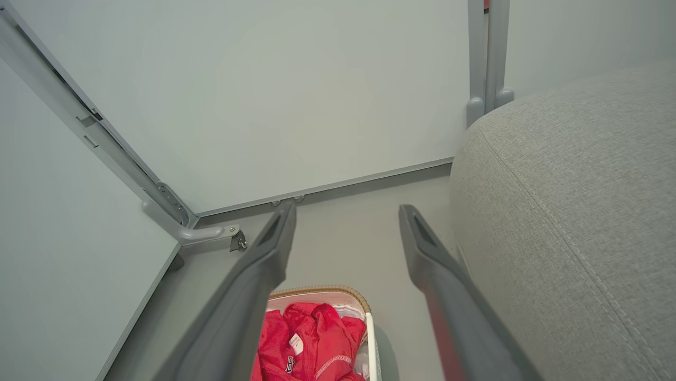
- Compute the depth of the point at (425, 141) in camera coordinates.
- 0.698 m
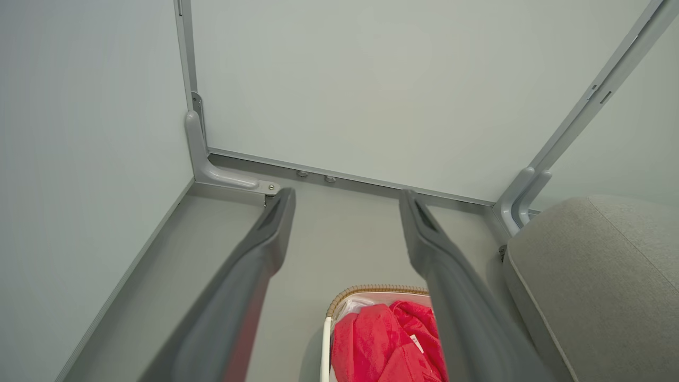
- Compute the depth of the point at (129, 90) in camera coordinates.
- 0.357 m
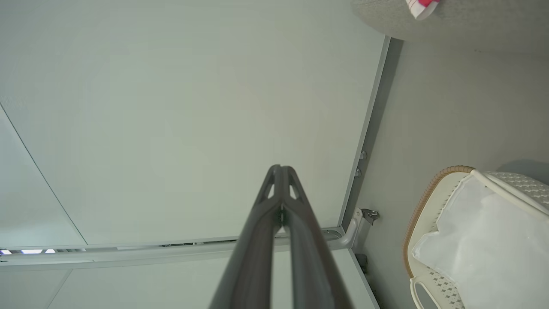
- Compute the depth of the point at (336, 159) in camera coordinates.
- 0.824 m
